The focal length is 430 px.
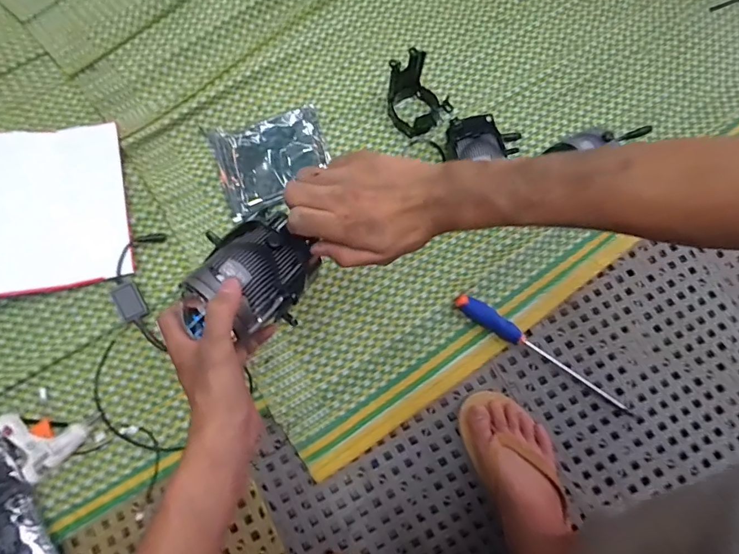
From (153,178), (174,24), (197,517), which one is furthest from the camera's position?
(174,24)

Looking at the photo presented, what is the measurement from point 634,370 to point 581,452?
0.485ft

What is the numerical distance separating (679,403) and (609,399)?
10.0cm

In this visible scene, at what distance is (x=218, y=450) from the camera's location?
334mm

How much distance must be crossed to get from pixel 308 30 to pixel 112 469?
81.3 cm

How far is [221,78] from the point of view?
2.467ft

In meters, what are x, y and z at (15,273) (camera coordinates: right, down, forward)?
(-0.556, -0.006, 0.633)

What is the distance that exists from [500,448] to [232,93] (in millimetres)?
714

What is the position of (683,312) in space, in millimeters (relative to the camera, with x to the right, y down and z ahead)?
(478, 52, 714)

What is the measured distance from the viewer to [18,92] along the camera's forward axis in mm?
727

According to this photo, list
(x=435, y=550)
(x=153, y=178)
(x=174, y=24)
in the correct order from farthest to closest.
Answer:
(x=174, y=24), (x=153, y=178), (x=435, y=550)

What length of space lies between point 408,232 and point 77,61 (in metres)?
0.78

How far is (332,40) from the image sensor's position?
0.79 metres

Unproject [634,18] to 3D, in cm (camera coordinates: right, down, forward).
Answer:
(50.1, -49.6, 83.9)

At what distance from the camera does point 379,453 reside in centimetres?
64.6

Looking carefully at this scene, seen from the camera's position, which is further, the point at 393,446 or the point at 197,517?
the point at 393,446

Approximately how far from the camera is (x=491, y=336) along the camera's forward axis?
0.69 m

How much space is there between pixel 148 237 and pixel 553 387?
26.92 inches

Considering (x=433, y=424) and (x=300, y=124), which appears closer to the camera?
(x=433, y=424)

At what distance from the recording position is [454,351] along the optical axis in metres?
0.69

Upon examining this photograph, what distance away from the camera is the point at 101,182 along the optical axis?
69.4cm

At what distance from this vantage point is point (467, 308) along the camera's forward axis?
2.239 feet

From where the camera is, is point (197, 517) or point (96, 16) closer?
point (197, 517)
